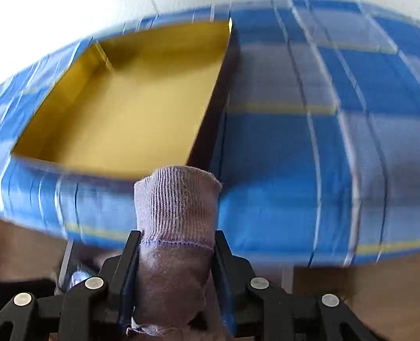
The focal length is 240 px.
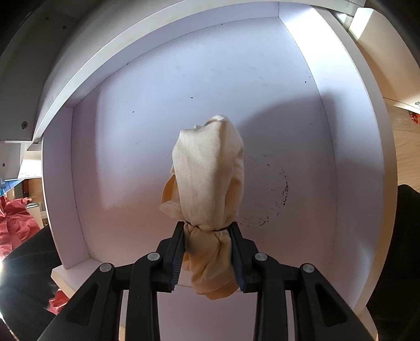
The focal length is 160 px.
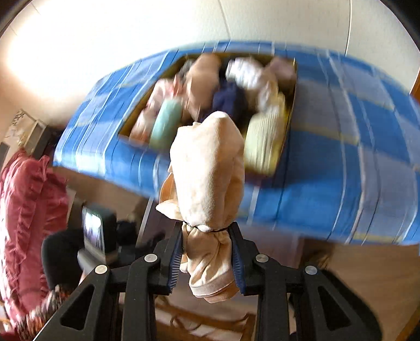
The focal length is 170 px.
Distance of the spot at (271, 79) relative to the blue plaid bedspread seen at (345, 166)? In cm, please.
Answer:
17.4
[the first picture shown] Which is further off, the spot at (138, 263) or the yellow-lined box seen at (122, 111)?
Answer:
yellow-lined box seen at (122, 111)
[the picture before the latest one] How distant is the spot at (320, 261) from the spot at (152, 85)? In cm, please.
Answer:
30.8
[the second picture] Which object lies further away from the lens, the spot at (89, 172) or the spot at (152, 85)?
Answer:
spot at (89, 172)
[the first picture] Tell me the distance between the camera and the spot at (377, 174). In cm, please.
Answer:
23.8
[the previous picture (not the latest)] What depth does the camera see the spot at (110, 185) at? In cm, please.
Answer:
22.2
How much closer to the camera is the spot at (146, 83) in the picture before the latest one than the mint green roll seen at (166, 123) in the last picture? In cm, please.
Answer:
6.9
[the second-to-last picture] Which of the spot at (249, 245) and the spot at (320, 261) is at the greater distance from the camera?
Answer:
spot at (320, 261)
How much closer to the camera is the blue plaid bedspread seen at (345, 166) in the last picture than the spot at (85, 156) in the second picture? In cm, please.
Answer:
5.1
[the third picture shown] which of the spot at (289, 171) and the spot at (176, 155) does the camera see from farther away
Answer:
spot at (289, 171)
